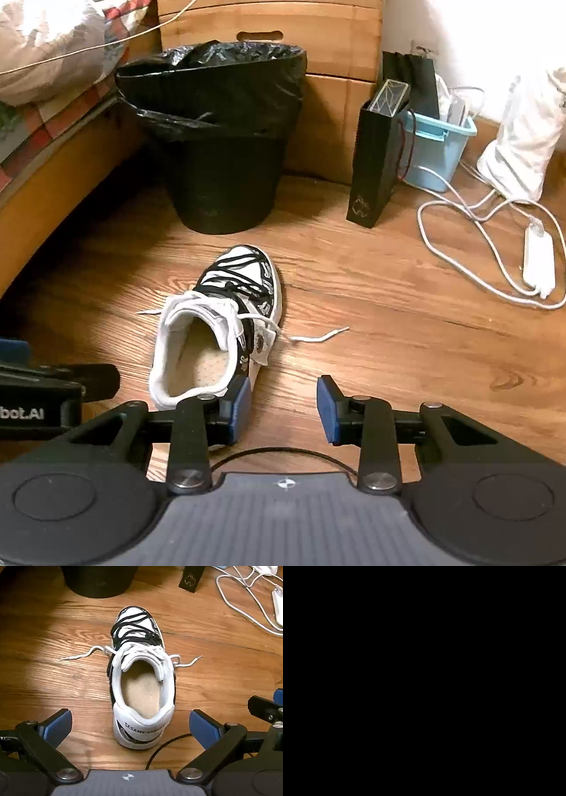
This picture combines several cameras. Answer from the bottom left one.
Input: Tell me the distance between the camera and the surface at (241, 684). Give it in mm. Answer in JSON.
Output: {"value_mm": 469}
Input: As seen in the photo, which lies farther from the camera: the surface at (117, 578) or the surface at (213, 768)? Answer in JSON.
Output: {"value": "surface at (117, 578)"}
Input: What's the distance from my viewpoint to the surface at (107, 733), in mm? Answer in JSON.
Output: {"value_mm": 363}
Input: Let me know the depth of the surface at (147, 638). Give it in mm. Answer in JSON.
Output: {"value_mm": 355}
